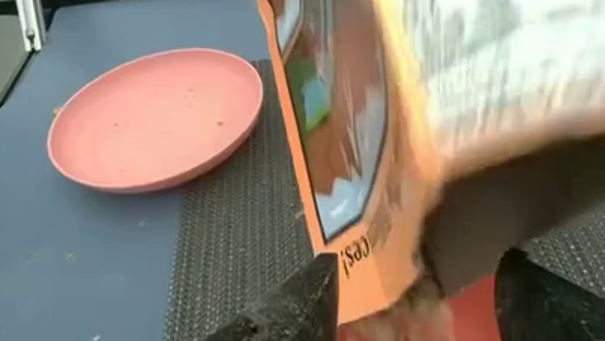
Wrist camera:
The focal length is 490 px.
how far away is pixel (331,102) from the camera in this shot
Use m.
0.229 metres.
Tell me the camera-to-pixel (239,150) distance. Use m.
0.448 metres.
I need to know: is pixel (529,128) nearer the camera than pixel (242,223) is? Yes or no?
Yes.
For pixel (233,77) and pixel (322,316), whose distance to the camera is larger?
Pixel (233,77).
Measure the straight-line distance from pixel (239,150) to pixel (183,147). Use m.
0.051 metres.
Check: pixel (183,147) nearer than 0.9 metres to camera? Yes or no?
Yes.
